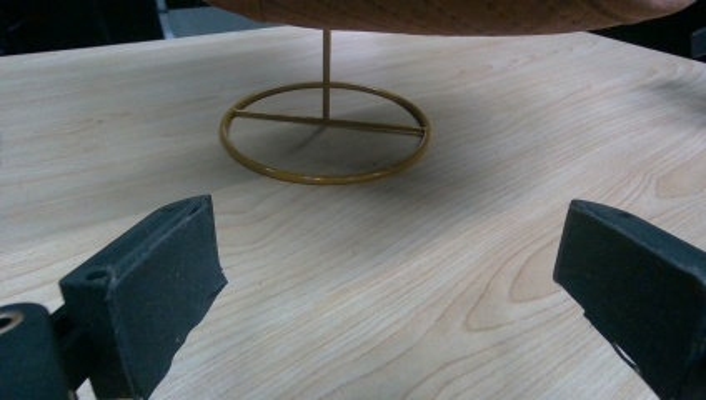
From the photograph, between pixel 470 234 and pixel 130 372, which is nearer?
pixel 130 372

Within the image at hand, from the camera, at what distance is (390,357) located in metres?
0.138

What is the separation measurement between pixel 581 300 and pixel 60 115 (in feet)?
1.184

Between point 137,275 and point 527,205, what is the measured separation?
0.209 meters

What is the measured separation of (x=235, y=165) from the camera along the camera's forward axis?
0.238m

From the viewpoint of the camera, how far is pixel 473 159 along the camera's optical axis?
25.5cm

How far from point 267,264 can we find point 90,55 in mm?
383

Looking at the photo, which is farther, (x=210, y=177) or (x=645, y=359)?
(x=210, y=177)

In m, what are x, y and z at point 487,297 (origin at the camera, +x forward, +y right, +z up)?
(0.162, 0.060, -0.044)

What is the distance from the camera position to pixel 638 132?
299 millimetres

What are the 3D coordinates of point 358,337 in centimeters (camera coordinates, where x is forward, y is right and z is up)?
(14.4, 0.2, -5.5)

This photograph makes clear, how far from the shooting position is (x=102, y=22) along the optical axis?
135.3 centimetres

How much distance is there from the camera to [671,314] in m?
0.063

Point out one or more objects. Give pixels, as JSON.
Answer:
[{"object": "gold ring stand", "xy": [325, 132]}]

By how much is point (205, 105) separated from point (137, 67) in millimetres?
130

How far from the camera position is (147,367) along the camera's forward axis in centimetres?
6.4

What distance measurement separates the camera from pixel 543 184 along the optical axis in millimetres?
233

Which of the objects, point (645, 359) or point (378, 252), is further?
point (378, 252)
